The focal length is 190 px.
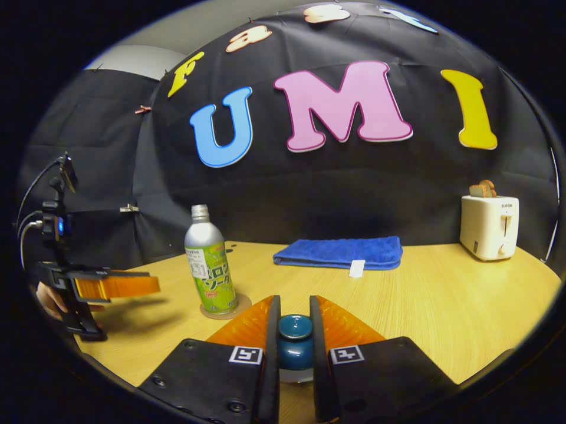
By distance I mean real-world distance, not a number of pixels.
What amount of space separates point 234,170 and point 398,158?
558mm

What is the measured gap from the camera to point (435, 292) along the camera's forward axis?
22.2 centimetres

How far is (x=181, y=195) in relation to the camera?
88.0 centimetres

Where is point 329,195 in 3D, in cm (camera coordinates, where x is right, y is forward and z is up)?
(14.4, 56.8, 5.9)

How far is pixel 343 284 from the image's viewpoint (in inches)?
13.75

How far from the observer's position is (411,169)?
428 mm

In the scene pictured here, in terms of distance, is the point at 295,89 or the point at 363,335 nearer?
the point at 363,335

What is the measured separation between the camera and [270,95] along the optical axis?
52.3cm

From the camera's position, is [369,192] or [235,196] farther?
[235,196]

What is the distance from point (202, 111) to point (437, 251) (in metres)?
1.037

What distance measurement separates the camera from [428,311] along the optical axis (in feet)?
0.590

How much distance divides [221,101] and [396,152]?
65.8cm

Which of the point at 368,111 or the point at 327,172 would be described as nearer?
the point at 368,111

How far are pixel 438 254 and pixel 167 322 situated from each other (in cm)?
65.5

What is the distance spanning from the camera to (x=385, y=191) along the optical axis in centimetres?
48.8

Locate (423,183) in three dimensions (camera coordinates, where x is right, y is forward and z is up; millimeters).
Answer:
(395, 424, 97)

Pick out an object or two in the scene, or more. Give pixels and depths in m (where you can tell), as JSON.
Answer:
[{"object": "bottle", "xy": [209, 265], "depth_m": 0.239}, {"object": "wooden table", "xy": [447, 305]}, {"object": "white toaster", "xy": [489, 219]}, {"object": "folded blue towel", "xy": [340, 251], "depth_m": 0.503}]

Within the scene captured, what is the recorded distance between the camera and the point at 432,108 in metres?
0.318
